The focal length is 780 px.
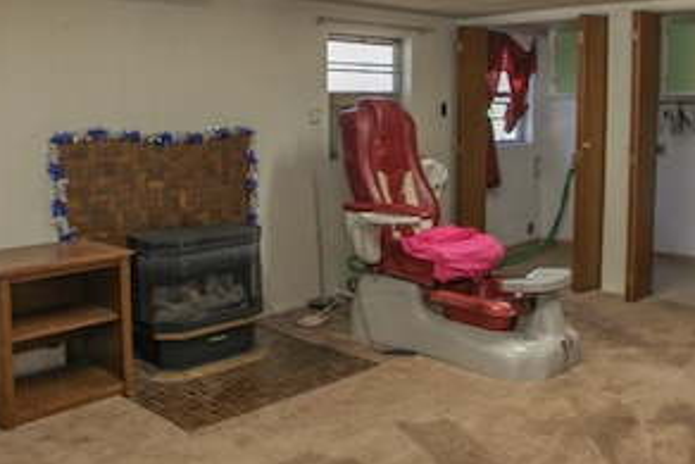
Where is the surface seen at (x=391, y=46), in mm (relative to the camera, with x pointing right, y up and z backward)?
(333, 1408, -5816)

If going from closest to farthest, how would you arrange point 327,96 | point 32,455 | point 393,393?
point 32,455, point 393,393, point 327,96

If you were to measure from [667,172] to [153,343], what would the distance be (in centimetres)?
462

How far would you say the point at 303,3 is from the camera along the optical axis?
504 centimetres

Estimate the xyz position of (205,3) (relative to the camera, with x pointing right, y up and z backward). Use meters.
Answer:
(-0.84, 1.35, -4.53)

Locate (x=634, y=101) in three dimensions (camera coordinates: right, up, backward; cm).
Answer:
(194, 89, -522)

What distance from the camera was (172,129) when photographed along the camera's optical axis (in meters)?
4.45

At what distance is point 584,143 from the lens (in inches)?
215

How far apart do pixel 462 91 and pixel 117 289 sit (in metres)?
3.35

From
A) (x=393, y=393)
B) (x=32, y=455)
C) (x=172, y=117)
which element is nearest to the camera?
(x=32, y=455)

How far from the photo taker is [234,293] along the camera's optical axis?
427cm

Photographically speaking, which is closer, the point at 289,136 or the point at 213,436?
the point at 213,436

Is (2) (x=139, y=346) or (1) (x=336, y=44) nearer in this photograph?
(2) (x=139, y=346)

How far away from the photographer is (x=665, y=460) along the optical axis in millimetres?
3077

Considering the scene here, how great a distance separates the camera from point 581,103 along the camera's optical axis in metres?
5.47

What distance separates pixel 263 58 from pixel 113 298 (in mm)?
1836

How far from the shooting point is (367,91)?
569 cm

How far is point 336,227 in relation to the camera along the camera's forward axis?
213 inches

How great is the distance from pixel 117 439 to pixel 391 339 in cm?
166

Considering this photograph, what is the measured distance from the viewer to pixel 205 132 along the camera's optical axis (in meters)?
4.59

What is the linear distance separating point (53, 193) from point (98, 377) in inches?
37.5

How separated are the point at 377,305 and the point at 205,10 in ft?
6.53

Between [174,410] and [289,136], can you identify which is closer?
[174,410]
